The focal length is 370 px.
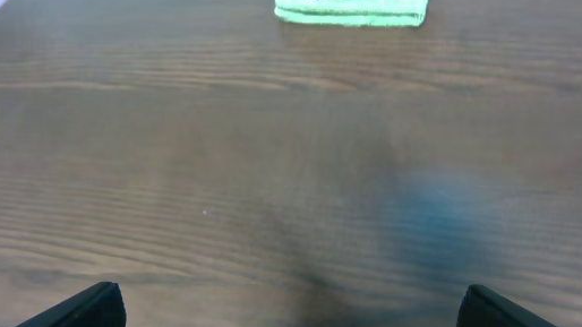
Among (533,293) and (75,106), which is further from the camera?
(75,106)

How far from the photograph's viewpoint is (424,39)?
13.78 inches

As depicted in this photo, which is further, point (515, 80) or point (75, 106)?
point (75, 106)

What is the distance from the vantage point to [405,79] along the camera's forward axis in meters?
0.322

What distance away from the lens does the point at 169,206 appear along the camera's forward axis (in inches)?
11.08

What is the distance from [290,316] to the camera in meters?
0.222

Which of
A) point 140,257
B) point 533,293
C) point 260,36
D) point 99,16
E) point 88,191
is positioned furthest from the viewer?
point 99,16

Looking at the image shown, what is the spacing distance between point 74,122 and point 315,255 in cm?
27.2

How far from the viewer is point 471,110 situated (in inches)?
11.52

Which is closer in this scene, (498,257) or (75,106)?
(498,257)

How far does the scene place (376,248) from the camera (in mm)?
239

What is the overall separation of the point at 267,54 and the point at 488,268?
268 millimetres

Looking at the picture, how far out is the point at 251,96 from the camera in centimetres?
33.8

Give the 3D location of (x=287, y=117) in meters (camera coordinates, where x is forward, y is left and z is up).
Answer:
(0.317, 0.004, 0.040)

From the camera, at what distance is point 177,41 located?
1.334 feet

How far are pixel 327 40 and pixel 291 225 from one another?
0.671ft

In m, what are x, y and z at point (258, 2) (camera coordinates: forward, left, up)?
(0.427, 0.037, 0.185)

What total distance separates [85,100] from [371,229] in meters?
0.310

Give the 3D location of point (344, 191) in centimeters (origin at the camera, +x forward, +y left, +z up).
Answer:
(26.7, -3.9, -2.1)

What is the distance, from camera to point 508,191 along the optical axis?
248mm

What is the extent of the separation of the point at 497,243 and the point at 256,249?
0.508ft

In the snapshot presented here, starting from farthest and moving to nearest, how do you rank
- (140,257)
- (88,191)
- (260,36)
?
1. (260,36)
2. (88,191)
3. (140,257)

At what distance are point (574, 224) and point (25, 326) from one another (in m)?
0.279
